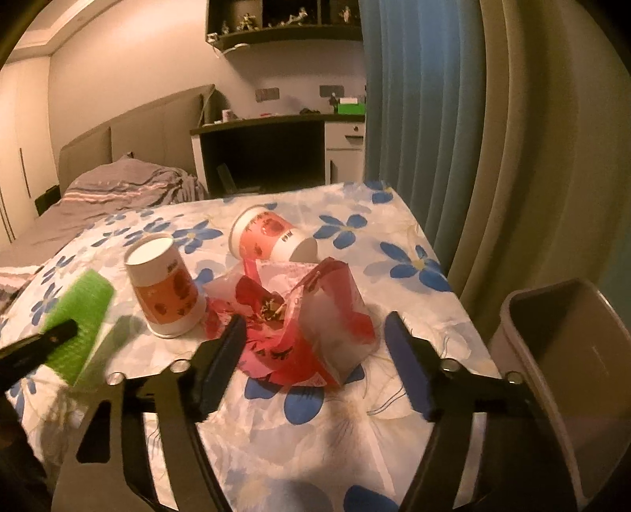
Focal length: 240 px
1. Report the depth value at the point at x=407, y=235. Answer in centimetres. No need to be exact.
Roughly 34 cm from the viewpoint.
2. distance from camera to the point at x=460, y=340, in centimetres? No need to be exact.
Roughly 18 cm from the viewpoint.
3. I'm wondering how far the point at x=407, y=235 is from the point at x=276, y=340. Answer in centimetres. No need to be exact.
Around 27 cm, point to point.
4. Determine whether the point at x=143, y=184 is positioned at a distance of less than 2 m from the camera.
Yes.
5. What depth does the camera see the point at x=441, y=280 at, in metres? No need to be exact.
That's 0.26 m.
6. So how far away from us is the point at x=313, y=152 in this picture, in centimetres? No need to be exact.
128 cm, roughly.
